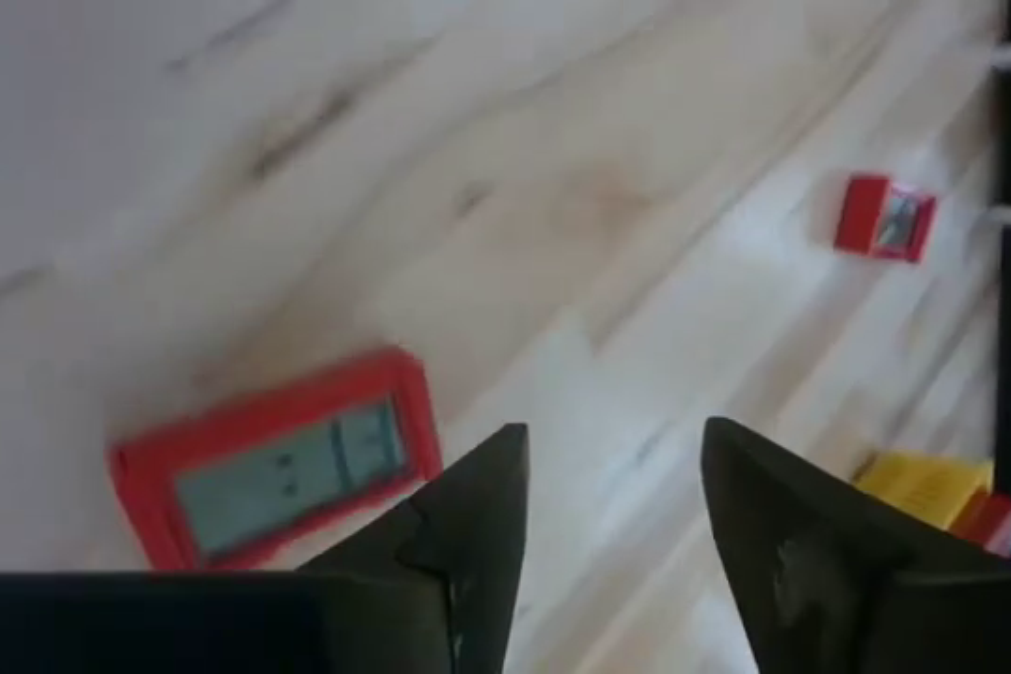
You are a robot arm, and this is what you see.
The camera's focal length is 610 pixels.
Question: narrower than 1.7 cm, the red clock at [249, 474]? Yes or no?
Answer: No.

